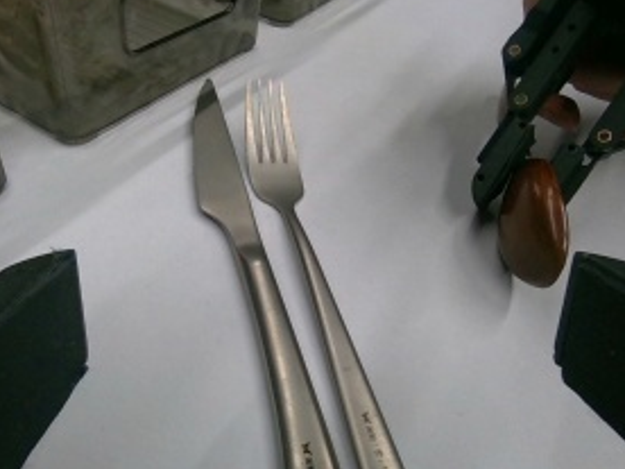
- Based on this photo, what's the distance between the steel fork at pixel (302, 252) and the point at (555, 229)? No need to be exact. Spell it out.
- Nine centimetres.
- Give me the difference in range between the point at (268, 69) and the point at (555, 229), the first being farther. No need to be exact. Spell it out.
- Eleven centimetres.
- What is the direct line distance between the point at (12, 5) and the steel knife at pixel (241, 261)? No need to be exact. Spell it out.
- Thirteen centimetres.
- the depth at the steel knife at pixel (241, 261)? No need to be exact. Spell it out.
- Eighteen centimetres.
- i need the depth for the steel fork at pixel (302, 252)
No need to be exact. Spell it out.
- Nineteen centimetres.
